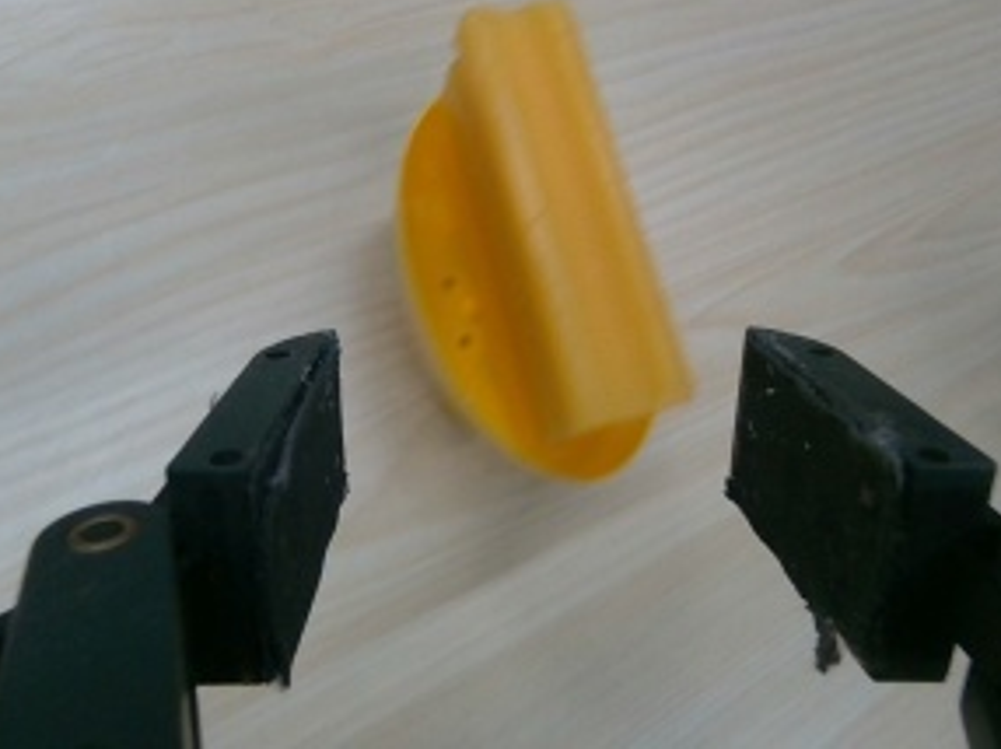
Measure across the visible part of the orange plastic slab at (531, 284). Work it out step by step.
Real size ≈ 12.1 cm
Endpoints: (458, 57), (594, 477)
Size in pixels = √((594 - 458)² + (477 - 57)²) = 441 px
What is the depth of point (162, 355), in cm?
24.2
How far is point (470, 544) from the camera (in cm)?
25.1
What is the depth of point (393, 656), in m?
0.23
